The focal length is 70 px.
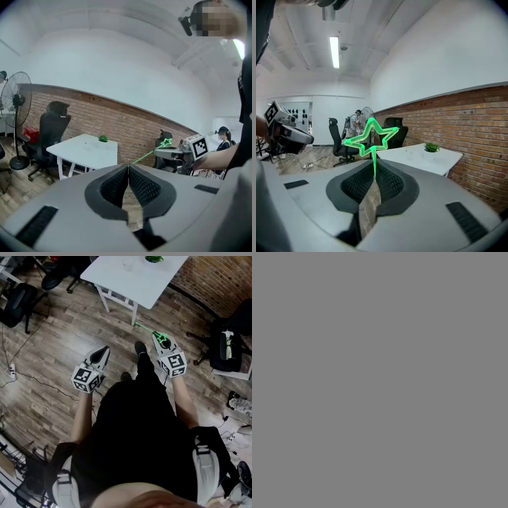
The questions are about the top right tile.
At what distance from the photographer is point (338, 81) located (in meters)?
2.704

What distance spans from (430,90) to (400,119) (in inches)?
24.30

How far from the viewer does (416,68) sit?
1022 millimetres

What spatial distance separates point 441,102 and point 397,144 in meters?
0.953

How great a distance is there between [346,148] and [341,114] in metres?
2.096

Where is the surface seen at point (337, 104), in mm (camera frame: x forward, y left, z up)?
(2801, 1905, 952)

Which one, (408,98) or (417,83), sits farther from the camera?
(408,98)

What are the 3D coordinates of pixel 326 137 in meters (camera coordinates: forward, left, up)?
(2.645, 2.331, -0.504)

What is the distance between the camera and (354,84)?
306.5 centimetres

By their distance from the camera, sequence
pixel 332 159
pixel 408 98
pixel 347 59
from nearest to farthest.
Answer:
pixel 408 98 < pixel 332 159 < pixel 347 59

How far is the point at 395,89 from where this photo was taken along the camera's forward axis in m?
1.618

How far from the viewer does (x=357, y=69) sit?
2585 mm

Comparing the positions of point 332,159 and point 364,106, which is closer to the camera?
point 332,159

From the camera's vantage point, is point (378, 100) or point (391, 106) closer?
point (391, 106)

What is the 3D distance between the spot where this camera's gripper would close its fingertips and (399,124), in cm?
106.3

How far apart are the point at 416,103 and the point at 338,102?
3.009 meters

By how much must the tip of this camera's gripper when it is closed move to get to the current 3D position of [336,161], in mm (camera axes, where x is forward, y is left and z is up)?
(1611, 1213, -931)

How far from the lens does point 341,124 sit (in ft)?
9.548

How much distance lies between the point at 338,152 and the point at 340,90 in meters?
2.756

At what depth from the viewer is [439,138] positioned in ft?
2.991

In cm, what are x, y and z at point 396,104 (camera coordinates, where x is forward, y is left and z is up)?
(161.2, -31.5, 48.4)

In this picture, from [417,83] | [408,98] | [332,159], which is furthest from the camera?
[332,159]

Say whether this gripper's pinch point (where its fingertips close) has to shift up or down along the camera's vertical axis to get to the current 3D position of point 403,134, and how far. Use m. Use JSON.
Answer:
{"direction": "down", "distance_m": 0.087}

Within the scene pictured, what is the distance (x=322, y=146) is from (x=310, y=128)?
1230 mm

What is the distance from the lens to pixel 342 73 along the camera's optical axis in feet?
8.793

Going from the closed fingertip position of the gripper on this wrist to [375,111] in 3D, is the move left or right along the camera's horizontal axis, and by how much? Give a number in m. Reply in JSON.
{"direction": "left", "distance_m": 0.206}

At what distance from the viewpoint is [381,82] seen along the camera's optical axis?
2.256 meters
